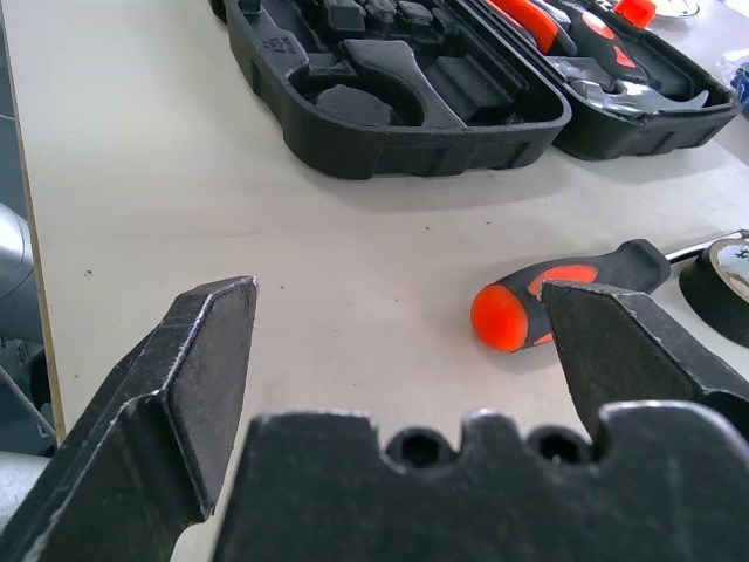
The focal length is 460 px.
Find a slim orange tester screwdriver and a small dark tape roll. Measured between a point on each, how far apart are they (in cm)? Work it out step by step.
Slim orange tester screwdriver: pixel (508, 315), depth ≈ 14.8 cm
Small dark tape roll: pixel (714, 283), depth ≈ 18.8 cm
Offset in the image plane ≈ 9.8 cm
Depth offset = 18.8 - 14.8 = 4.0 cm
Distance = √(offset in the image plane² + depth offset²) = √(9.8² + 4.0²) = 10.6 cm
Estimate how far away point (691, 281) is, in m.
0.200
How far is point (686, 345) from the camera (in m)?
0.066
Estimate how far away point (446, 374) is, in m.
0.146
